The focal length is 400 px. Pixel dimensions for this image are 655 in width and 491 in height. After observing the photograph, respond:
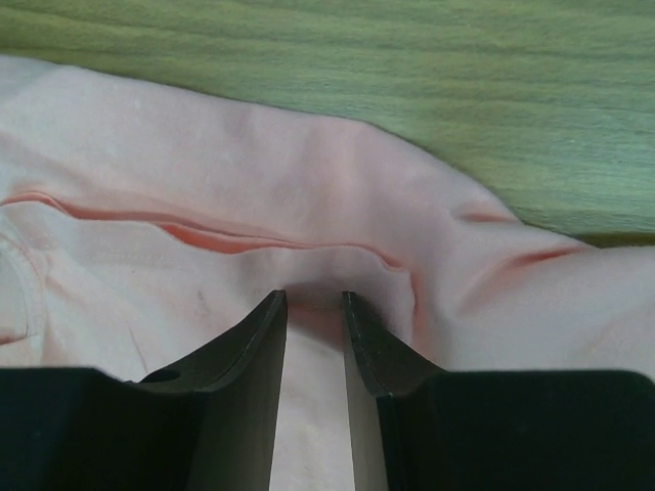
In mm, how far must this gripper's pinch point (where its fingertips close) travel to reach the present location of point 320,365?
34

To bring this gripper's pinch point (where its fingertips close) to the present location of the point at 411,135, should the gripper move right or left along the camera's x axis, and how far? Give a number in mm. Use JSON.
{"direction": "right", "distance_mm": 34}

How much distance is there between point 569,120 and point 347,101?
0.071 metres

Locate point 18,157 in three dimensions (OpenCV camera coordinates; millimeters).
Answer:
(-124, -37, 158)

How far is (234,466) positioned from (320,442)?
0.113 meters

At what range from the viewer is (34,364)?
203 mm

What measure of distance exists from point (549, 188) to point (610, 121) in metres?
0.025

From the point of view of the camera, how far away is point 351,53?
13.5 centimetres

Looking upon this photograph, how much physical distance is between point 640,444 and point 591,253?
111 millimetres

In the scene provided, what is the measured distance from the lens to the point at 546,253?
0.419 feet

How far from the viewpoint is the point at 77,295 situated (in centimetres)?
18.8

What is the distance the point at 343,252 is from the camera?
0.149 metres

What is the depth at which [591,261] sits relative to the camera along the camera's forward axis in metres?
0.122

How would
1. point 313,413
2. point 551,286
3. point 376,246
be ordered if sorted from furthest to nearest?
point 313,413, point 376,246, point 551,286

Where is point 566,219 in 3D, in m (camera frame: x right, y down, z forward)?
(0.078, -0.010, 0.130)

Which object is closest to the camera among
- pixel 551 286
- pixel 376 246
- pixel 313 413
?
pixel 551 286

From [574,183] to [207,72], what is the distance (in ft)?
0.443

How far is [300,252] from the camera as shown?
5.99 inches

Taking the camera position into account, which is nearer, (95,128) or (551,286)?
(551,286)

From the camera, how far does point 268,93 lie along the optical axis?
0.480 ft

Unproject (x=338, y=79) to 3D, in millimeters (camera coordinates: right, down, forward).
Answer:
(3, -59, 139)

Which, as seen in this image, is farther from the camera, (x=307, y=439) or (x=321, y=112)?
(x=307, y=439)

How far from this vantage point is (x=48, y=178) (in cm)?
16.2

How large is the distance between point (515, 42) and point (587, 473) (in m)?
0.128

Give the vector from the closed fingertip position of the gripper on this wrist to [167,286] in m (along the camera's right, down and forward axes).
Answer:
(-0.063, -0.003, 0.021)

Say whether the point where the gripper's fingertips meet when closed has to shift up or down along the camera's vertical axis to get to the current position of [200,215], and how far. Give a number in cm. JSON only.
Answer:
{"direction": "up", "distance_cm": 3.3}
